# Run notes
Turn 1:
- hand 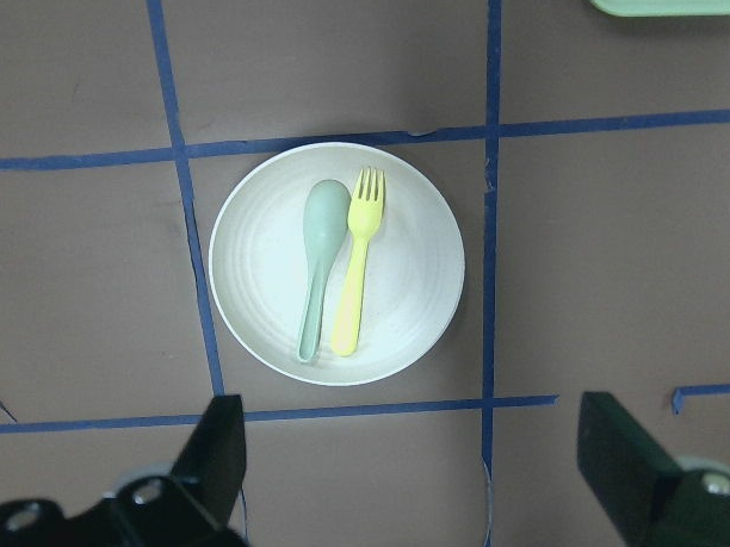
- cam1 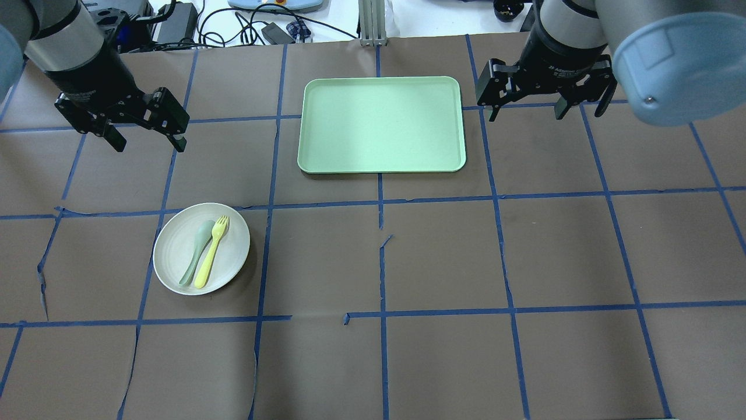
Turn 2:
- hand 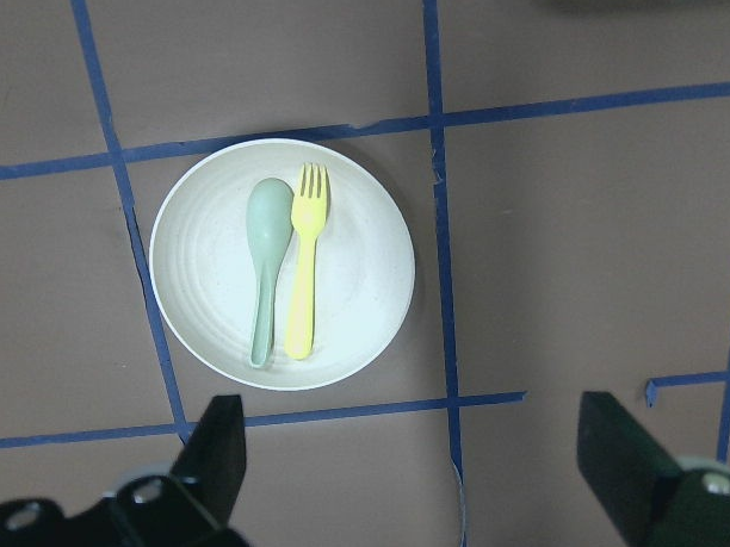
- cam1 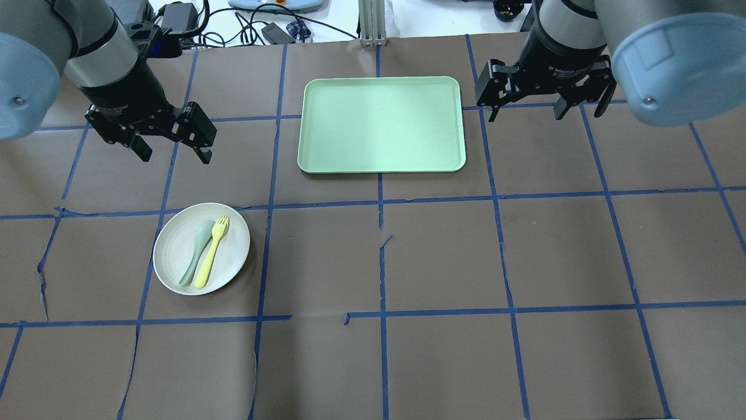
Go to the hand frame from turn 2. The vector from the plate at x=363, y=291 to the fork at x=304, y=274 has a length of 5.0 cm.
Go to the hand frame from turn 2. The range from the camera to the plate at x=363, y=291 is 44.9 cm.
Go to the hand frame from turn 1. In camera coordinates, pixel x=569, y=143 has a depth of 42.7 cm.
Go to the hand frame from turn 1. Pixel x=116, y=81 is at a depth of 41.2 cm.
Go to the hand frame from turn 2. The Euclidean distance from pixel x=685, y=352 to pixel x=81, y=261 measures 50.3 cm.
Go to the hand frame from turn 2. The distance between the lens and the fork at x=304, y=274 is 43.5 cm.
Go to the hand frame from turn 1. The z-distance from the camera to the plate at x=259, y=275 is 46.4 cm.
